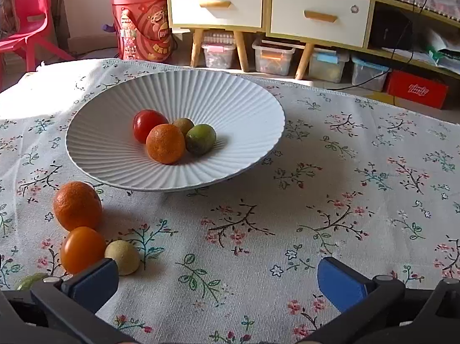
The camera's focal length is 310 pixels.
Prompt: Is the floral cloth near (382, 188)'s pixel x-coordinate greater than half the image width?
Response: yes

Prompt: If the red tomato near (147, 119) were nudged toward the picture's centre line, which way would it travel, left or right?
Response: right

